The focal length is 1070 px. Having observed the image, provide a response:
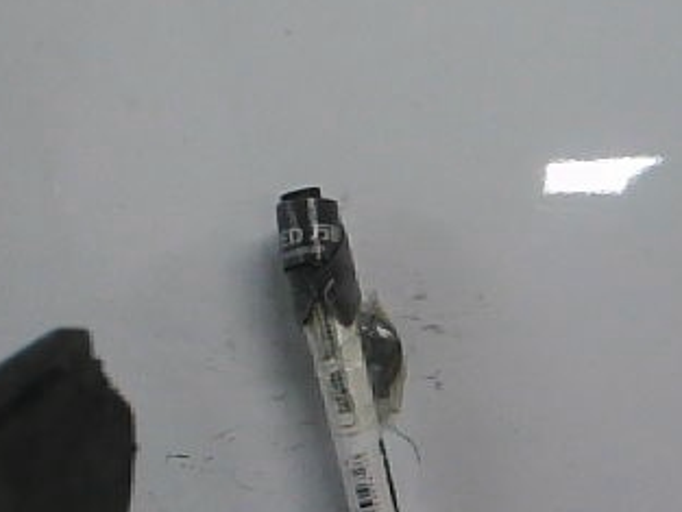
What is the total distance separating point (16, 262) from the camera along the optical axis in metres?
0.369

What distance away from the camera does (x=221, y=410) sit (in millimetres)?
361

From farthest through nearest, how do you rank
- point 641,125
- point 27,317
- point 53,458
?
point 27,317
point 641,125
point 53,458

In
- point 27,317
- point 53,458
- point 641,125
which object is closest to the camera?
point 53,458

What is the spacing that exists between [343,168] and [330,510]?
0.111m

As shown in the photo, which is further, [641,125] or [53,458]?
[641,125]

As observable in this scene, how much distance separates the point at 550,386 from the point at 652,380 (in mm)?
33

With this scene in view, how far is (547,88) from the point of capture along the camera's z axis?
1.140 ft

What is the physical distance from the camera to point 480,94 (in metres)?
0.350

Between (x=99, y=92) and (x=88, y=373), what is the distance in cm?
27.7

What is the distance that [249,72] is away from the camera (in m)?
0.359

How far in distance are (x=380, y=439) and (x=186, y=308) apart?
0.079 metres

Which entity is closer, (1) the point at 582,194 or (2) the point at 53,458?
(2) the point at 53,458

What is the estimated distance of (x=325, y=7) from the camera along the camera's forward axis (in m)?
0.356

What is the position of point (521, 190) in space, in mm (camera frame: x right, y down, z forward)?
(60, -21, 349)

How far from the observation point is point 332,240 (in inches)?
12.91

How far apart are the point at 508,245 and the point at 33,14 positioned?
17.6cm

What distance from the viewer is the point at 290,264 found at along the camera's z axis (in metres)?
0.327

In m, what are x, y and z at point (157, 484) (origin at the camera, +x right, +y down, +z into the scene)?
(-0.058, 0.073, 0.363)

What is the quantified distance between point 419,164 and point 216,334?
87 millimetres

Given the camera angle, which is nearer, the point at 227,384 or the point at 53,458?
the point at 53,458

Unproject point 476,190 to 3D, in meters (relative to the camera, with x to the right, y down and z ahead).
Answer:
(0.045, -0.021, 0.351)

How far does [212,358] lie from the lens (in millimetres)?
362
